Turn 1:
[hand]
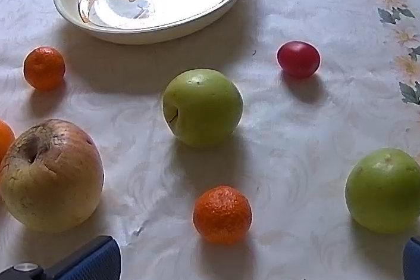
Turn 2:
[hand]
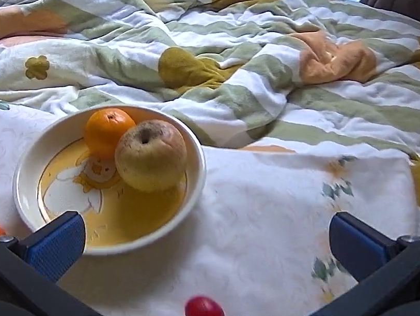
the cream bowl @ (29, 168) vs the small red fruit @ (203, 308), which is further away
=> cream bowl
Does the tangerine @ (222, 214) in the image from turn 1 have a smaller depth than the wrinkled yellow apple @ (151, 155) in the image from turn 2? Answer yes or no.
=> yes
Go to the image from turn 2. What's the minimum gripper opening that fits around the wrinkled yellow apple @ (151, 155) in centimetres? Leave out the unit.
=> 6.9
